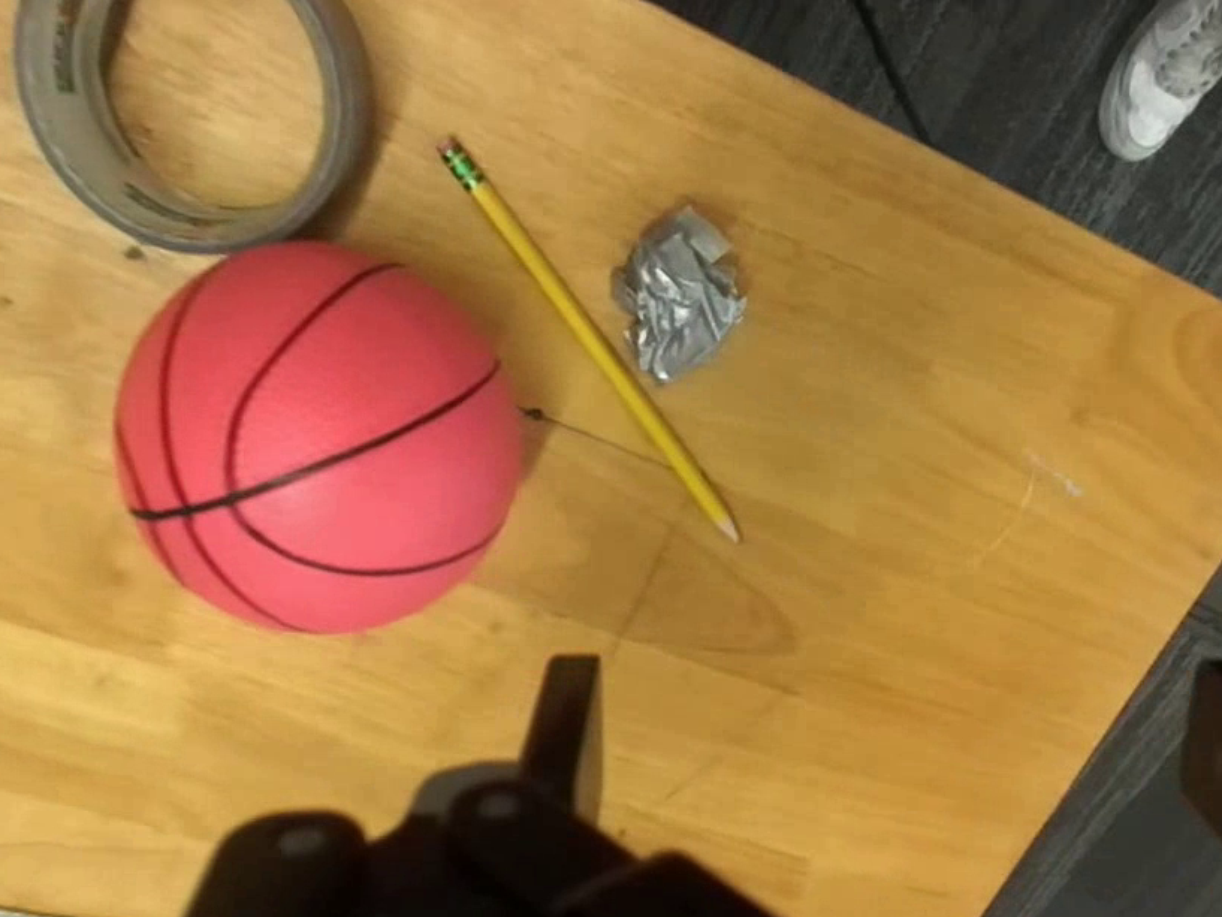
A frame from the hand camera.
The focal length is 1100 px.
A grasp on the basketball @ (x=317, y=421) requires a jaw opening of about 11.2 cm.
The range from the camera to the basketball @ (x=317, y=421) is 29.1 cm.
